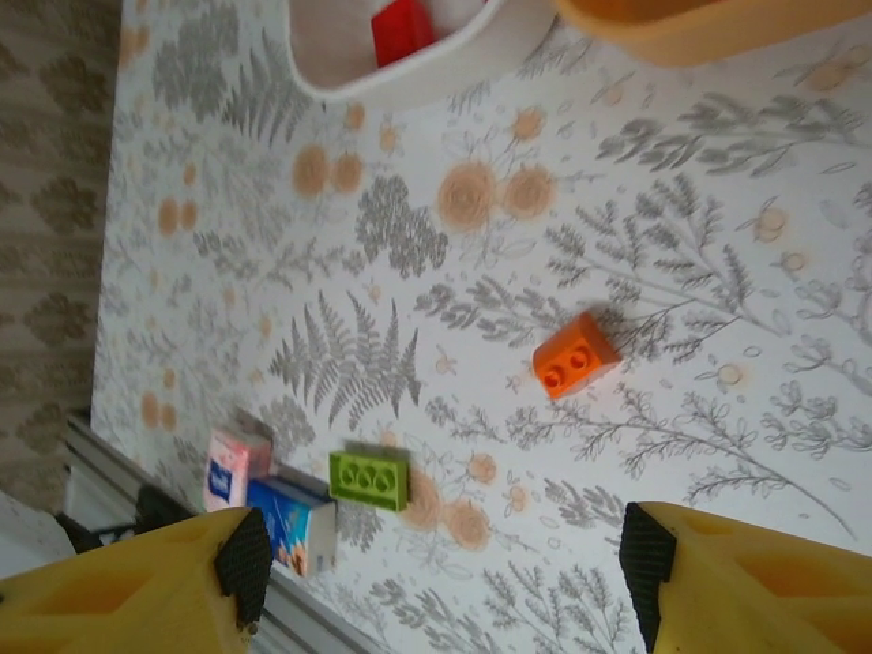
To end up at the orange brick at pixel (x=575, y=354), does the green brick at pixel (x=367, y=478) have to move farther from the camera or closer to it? closer
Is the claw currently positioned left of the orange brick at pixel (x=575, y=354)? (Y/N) Y
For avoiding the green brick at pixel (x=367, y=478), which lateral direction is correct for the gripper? right
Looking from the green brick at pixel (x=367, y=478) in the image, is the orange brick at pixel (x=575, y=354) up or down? up
